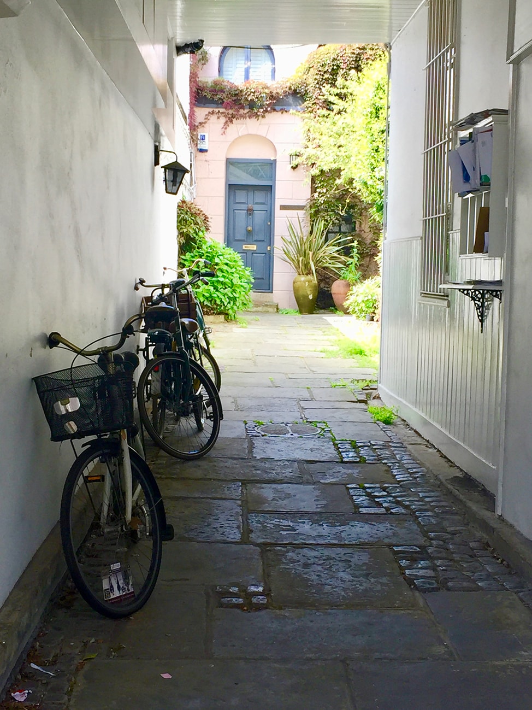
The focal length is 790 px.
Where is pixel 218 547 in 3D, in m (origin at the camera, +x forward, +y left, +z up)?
(3.45, 0.21, -0.84)

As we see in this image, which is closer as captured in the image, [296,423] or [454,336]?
[454,336]

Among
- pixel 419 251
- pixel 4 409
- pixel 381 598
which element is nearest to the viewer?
pixel 4 409

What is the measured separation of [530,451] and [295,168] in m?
12.4

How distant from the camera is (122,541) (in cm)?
301

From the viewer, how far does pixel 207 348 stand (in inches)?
248

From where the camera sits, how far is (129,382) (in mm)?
2904

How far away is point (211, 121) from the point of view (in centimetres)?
1495

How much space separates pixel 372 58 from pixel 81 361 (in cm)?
1181

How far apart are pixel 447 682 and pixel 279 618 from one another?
658mm

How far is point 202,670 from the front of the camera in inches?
94.8

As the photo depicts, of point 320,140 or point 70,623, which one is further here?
point 320,140

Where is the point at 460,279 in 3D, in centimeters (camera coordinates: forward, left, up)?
(472, -117, 45)

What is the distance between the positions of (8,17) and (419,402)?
411 cm

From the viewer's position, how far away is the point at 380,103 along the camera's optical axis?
11.0 m

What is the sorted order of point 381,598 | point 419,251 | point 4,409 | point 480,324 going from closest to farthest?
point 4,409 → point 381,598 → point 480,324 → point 419,251

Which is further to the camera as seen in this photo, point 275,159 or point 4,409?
point 275,159

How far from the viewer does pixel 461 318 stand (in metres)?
4.66

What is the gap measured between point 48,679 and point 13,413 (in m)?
0.83

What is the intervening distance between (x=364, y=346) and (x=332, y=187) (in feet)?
18.5

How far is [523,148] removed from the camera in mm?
3402

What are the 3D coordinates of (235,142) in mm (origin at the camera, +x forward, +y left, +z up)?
(15250, 598, 4107)

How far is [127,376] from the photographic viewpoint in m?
2.91
